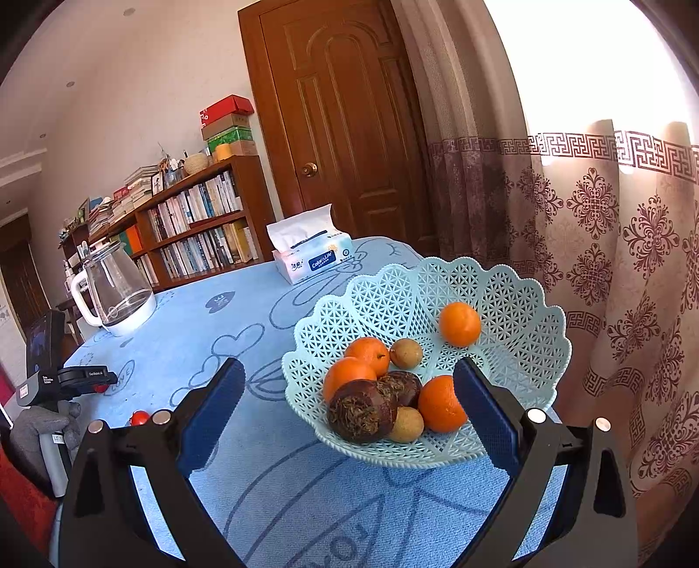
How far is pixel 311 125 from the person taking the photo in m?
1.155

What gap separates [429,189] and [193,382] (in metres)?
1.250

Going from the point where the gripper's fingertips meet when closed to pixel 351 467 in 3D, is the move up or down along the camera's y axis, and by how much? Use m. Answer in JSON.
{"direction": "down", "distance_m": 0.087}

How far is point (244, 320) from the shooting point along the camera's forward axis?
370 mm

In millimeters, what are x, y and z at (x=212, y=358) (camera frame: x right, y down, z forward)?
(-170, 91, 303)

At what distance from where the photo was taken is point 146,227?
1.306 meters

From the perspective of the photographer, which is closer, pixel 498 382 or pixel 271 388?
pixel 498 382

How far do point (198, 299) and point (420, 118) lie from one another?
1198 mm

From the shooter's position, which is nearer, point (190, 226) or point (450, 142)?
point (450, 142)

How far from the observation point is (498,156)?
68.4cm

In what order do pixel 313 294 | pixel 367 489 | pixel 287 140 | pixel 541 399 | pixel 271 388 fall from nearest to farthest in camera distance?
1. pixel 541 399
2. pixel 367 489
3. pixel 271 388
4. pixel 313 294
5. pixel 287 140

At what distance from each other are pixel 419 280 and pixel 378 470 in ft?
0.636

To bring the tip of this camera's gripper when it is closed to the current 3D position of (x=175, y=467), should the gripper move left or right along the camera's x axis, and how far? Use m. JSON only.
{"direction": "left", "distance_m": 0.045}

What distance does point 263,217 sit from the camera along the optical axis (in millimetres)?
1273

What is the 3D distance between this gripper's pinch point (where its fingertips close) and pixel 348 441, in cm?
5.6

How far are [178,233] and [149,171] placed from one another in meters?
0.451

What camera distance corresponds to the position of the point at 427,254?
1.333 metres

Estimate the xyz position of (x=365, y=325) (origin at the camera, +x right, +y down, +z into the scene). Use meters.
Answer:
(0.018, 0.039, 0.269)

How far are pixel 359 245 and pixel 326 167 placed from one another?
889 millimetres

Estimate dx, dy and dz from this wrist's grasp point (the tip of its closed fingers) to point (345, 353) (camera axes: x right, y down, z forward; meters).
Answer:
(-0.002, 0.019, 0.090)

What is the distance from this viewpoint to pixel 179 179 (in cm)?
117.2

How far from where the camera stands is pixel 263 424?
0.202 meters

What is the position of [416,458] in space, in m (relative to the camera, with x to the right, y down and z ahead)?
(0.038, 0.094, 0.122)

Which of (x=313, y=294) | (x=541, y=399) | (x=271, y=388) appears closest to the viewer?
(x=541, y=399)

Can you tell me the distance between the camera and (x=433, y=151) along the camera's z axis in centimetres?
90.0

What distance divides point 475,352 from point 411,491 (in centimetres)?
13.7

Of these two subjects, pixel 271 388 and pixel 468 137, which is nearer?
pixel 271 388
